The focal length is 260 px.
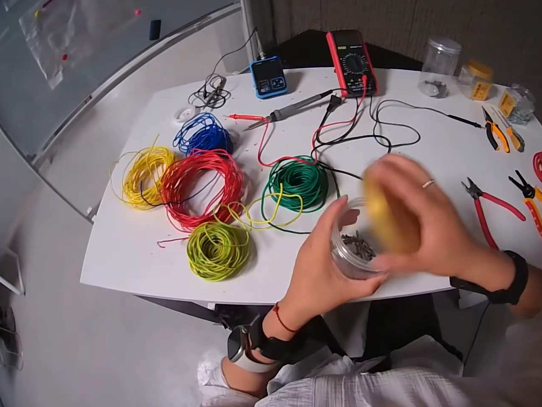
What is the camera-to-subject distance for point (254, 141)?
50.9 centimetres

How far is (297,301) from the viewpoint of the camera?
0.269 metres

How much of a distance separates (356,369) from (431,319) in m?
0.312

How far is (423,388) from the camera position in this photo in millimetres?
182

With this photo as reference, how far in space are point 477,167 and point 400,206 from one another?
0.364 meters

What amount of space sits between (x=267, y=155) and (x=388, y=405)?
0.438 m

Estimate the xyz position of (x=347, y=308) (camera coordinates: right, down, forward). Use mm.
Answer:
(307, 441, 988)

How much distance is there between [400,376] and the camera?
0.695ft

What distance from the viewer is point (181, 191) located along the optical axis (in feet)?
1.538

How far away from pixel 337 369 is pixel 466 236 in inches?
12.41

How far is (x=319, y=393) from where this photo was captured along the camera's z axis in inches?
8.72

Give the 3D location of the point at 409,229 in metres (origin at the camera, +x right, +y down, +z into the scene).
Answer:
(0.113, 0.021, 0.191)

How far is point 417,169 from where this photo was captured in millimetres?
206

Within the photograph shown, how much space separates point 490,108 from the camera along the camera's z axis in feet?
1.519

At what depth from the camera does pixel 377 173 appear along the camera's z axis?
0.597 ft

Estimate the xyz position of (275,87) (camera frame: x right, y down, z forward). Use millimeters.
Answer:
(1, -266, 561)

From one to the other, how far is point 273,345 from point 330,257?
0.432 feet
